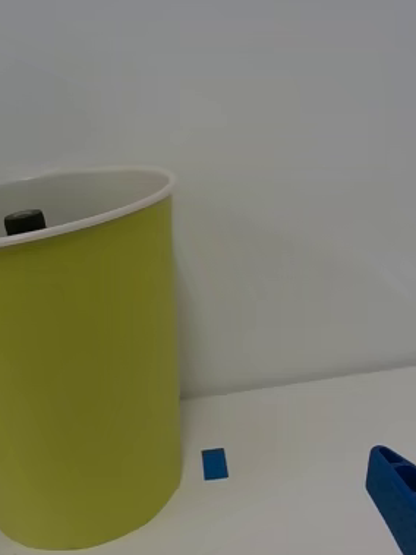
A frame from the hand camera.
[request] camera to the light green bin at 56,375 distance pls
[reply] About 32.6 centimeters.
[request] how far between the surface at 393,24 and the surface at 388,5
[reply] About 1.4 centimeters.
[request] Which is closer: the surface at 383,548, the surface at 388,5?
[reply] The surface at 383,548.
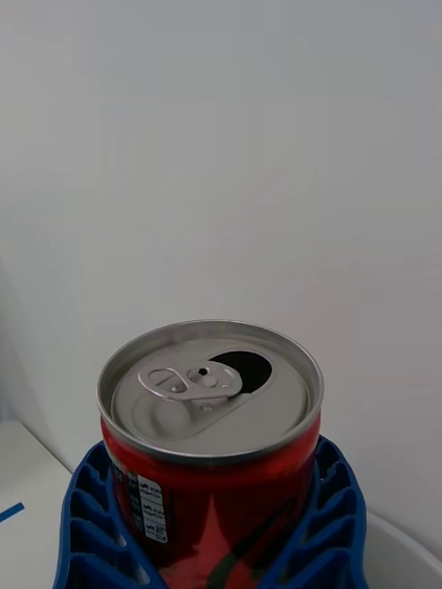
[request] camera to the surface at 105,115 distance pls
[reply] About 34.6 centimeters.
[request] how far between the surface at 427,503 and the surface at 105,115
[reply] About 35.6 centimeters.
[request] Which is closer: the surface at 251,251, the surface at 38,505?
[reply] The surface at 251,251.
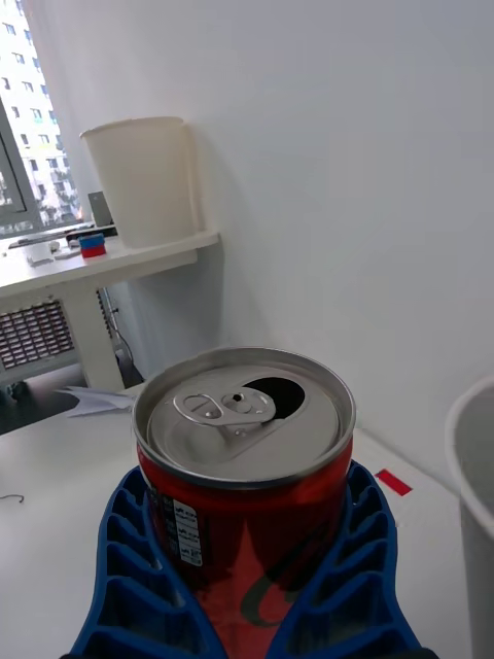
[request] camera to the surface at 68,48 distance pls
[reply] About 146.9 centimeters.
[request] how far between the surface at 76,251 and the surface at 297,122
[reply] About 62.6 centimeters.
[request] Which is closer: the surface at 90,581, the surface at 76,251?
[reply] The surface at 90,581.
